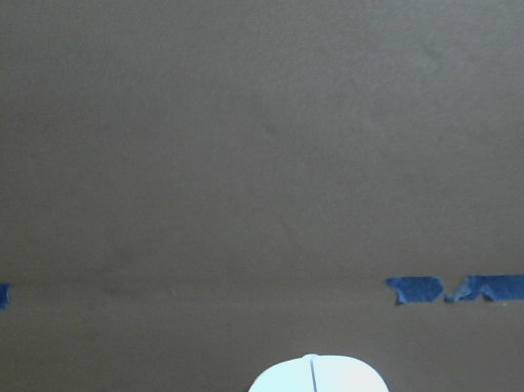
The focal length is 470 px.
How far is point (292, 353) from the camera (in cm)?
17.9
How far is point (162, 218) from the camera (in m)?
0.176
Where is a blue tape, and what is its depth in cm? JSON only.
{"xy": [412, 289], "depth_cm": 18.0}
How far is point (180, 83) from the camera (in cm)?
17.4
